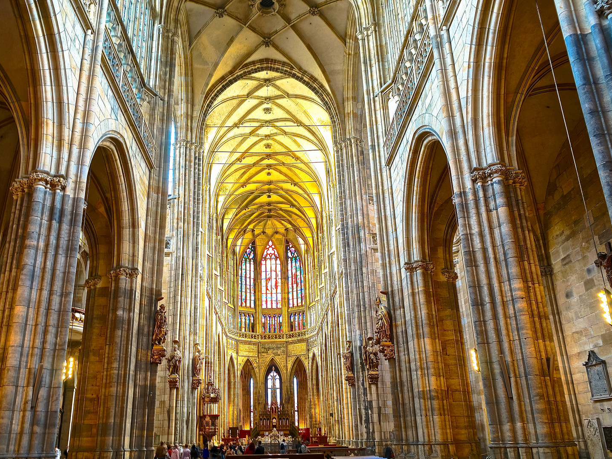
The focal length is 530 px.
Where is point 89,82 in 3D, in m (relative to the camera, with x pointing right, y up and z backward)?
(-4.57, 3.09, -10.94)

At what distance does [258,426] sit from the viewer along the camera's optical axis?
46.4 m

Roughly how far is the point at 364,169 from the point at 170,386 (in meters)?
12.9

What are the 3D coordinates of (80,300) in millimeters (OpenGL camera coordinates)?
(-9470, -2973, -21792)

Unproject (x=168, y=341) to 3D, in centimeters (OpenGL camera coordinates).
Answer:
(-550, -448, -2094)

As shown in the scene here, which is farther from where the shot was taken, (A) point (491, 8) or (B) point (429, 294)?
(B) point (429, 294)

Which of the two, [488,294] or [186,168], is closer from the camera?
[488,294]

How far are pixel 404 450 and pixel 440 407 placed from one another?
79.3 inches

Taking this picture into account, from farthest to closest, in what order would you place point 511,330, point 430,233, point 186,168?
point 186,168, point 430,233, point 511,330

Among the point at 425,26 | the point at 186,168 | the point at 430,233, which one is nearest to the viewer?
the point at 425,26

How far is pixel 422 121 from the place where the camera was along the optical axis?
43.8 ft

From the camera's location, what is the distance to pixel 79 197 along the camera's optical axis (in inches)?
397

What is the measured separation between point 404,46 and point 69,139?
948cm

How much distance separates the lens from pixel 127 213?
14.4m

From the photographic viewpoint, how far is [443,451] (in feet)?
42.1

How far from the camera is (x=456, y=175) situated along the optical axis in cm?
1060

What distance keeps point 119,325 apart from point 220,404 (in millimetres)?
27880

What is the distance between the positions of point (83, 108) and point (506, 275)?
28.3 feet

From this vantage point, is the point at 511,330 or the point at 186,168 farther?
the point at 186,168

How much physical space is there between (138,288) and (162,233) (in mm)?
2252

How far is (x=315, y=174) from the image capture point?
3766 centimetres

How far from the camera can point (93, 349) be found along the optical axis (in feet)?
46.2

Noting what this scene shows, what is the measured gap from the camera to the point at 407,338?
14.8 m
